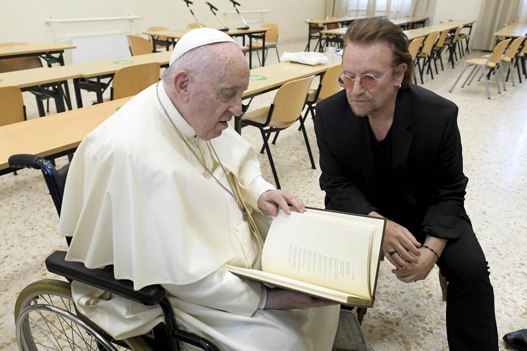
**The round tinted sunglasses near column 362, row 80 and the wooden table near column 230, row 32: which of them is farther from the lens?**
The wooden table

**Q: distance between the black armrest pad near column 103, row 279 and the wooden table near column 230, row 32? No need to be exact.**
Around 4.2 m

**At what distance from the camera does the open hardcover book near column 322, row 255 appear? No need to be exact.**
Around 1.1 m

**With the gripper opened to 0.034 m, will the black armrest pad near column 103, row 279 fit between the fingers? (yes/no)**
No

